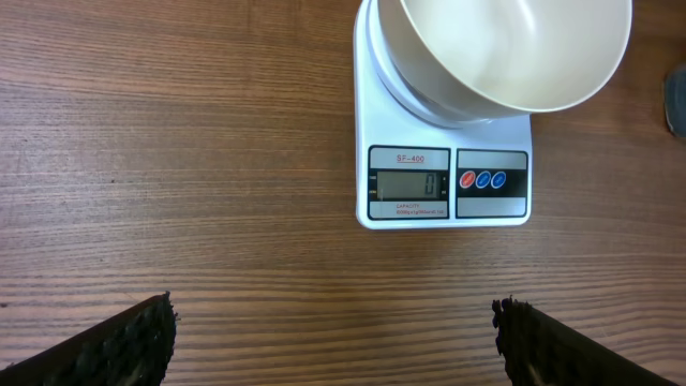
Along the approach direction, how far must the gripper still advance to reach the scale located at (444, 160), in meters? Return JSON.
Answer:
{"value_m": 0.184}
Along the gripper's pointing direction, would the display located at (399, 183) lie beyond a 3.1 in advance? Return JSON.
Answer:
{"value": true}
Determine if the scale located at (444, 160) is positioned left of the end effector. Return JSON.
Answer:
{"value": false}
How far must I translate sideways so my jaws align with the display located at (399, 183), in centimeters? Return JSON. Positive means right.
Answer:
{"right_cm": 4.2}
